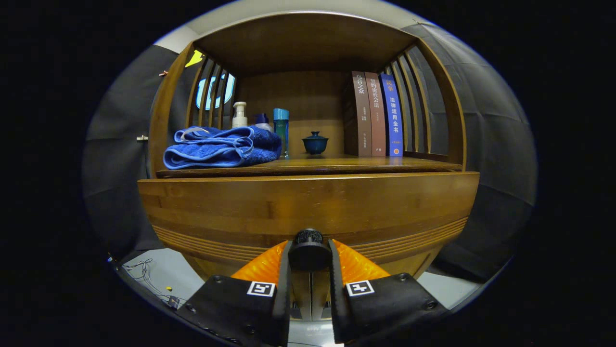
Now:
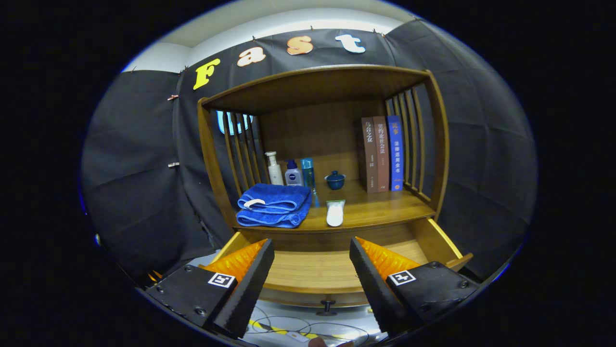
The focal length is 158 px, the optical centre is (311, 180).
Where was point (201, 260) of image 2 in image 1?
[154, 253]
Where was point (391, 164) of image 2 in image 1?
[388, 122]
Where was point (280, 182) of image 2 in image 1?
hidden
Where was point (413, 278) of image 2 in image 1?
on the gripper
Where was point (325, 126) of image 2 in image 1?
[309, 91]
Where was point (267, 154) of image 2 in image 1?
[236, 104]
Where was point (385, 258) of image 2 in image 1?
on the gripper
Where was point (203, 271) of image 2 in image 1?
on the gripper
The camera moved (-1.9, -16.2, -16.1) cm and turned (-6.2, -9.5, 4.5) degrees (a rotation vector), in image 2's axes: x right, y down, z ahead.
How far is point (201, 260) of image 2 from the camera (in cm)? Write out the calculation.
In image 1: (154, 253)
Lens distortion: too large to triangulate
Depth ≈ 89.4 cm
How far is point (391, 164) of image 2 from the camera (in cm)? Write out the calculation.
In image 1: (388, 122)
Lens distortion: too large to triangulate
Depth ≈ 44.0 cm
